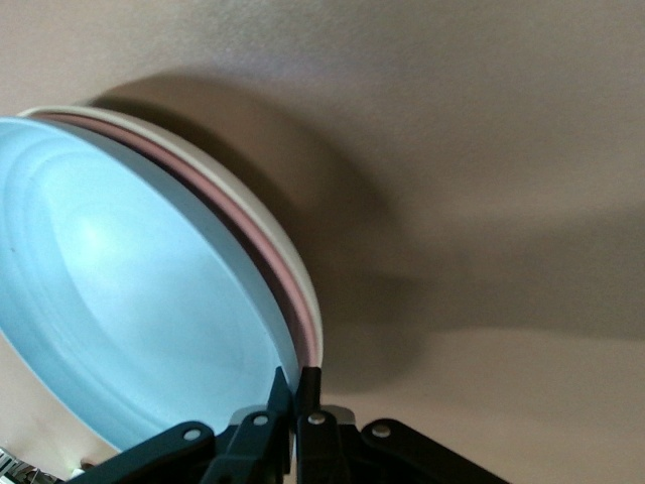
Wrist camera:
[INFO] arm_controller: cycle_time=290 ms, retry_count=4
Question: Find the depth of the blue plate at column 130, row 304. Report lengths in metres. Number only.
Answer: 0.184

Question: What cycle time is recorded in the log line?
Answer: 290 ms

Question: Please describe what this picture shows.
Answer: A black gripper is positioned at the edge of nested light blue, pink and off-white round dishes, which cast a shadow on a plain beige surface.

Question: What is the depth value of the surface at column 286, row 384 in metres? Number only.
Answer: 0.142

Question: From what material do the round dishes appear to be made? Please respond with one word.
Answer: Plastic

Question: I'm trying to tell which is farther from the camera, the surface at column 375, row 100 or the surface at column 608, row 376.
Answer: surface at column 608, row 376

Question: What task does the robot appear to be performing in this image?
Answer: The gripper appears to be grasping or handling the rim of a stack of round dishes.

